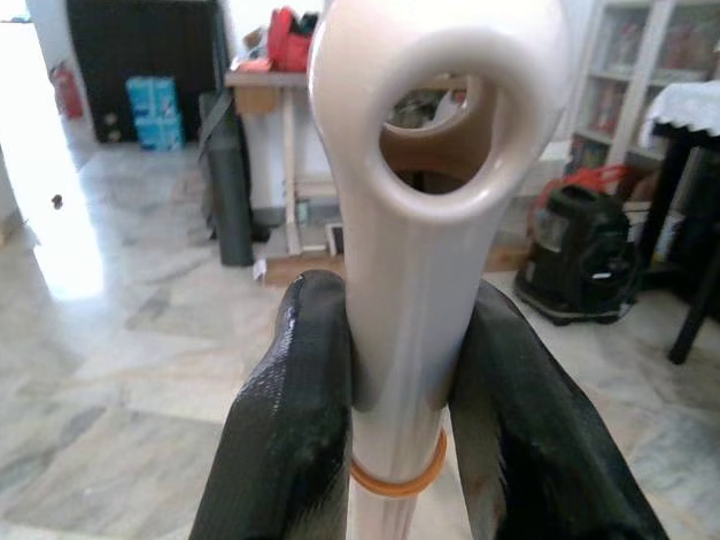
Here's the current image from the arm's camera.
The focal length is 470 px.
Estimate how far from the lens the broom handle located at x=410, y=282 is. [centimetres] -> 6.5 cm.
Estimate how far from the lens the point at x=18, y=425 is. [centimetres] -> 108.2 cm.
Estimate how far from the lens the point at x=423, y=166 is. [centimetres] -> 6.8 cm.
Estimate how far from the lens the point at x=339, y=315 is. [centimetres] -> 7.9 cm.
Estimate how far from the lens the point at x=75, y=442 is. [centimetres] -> 104.3 cm.
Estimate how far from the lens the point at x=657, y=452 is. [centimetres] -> 105.8 cm.
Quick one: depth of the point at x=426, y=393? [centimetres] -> 8.2 cm.
